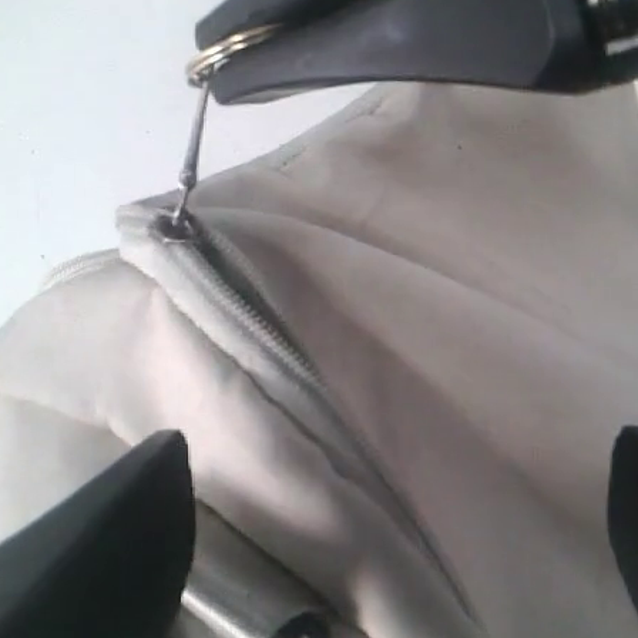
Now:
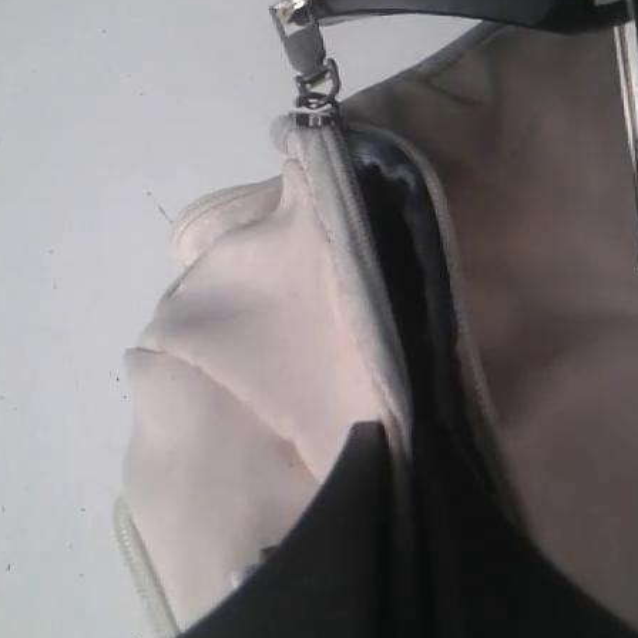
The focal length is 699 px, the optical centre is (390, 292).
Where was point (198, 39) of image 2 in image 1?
[96, 108]
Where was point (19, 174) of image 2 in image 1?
out of view
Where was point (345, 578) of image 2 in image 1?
on the gripper
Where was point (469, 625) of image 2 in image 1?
on the gripper
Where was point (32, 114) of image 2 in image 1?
out of view
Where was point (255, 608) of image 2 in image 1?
on the gripper
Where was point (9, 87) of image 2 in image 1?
out of view
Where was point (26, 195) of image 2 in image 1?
out of view
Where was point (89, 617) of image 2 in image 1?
out of view
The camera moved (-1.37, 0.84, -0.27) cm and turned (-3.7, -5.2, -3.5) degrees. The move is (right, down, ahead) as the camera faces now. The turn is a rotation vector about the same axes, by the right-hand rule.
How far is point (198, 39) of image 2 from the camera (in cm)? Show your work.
Match in image 1: (96, 108)
Lens distortion: small
With the camera's turn undone = (96, 108) rotated by (3.7, 5.2, 3.5) degrees = (176, 50)
Disparity in x = 176 - 198 = -22 px
Pixels from centre = 176 - 390 = -214 px
Depth = (focal length × move right - pixels from centre × move ahead) / disparity = (699 × (-1.37) - (-214) × (-0.27)) / (-22) = (-957.63 - 57.78) / (-22) = -1015.41 / (-22) = 46.2 cm
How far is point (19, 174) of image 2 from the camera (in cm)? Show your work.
Match in image 1: out of view, so can't triangulate
Depth by eye ≈ 44.6 cm
